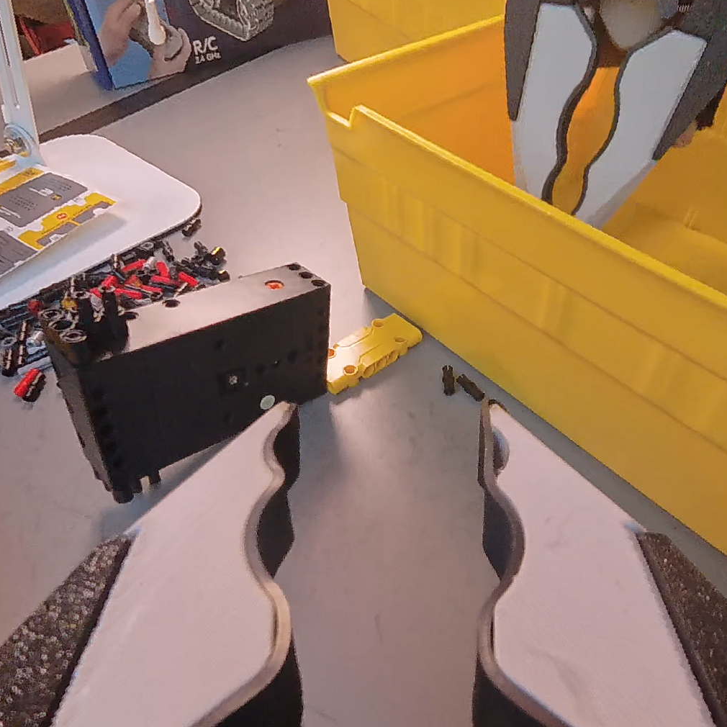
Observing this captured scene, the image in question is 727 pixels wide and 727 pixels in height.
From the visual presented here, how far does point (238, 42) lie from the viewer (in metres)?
0.602

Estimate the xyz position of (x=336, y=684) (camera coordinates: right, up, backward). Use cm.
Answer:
(-0.9, -10.9, -17.9)

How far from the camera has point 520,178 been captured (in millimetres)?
281

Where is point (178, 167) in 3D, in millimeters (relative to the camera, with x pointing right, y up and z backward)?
(-129, 131, -460)

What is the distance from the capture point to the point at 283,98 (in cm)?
53.8

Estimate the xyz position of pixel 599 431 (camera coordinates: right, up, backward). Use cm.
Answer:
(9.6, -3.0, -22.6)

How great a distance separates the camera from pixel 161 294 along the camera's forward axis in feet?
1.132

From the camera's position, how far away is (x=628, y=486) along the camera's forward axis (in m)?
0.230

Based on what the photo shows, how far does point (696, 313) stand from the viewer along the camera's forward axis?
16.5 centimetres

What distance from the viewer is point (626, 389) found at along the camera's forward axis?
0.202 metres

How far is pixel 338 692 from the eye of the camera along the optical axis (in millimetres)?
177

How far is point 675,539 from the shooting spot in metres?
0.210
